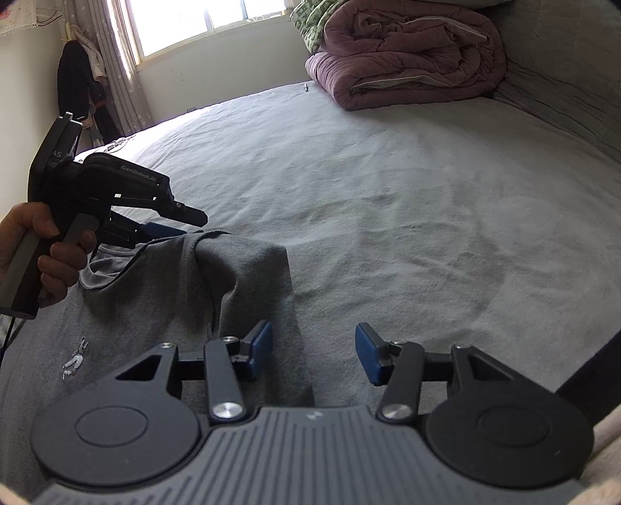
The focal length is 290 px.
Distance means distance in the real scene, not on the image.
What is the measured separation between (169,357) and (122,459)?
4.3 cm

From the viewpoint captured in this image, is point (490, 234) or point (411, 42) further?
point (411, 42)

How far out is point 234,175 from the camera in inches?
16.81

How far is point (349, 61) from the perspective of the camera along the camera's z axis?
1.901 ft

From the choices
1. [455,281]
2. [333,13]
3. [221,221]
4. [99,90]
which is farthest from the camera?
[99,90]

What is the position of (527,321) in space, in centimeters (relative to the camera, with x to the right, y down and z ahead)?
(15.7, 4.6, 16.4)

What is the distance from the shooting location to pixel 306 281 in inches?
9.29

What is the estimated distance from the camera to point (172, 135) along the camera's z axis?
80.3 cm

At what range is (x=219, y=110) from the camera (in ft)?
3.200

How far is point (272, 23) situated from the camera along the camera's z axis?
1630 mm

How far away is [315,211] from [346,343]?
16.4cm

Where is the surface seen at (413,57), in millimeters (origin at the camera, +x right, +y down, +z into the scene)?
(245, -488, 547)

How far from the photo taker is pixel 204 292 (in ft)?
0.683

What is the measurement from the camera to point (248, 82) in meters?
1.915

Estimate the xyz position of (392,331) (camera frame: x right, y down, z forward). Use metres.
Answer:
(0.054, 0.050, 0.186)

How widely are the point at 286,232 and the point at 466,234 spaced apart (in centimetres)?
17.7

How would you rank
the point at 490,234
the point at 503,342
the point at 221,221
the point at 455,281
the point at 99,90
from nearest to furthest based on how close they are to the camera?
the point at 503,342 < the point at 455,281 < the point at 490,234 < the point at 221,221 < the point at 99,90

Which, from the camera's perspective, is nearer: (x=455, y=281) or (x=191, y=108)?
(x=455, y=281)

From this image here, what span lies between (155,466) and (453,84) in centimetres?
81.1

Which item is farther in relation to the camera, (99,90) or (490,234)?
(99,90)

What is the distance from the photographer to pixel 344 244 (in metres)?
0.258

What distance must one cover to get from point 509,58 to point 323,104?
22.04 inches

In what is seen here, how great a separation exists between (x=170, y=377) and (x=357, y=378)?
124 millimetres
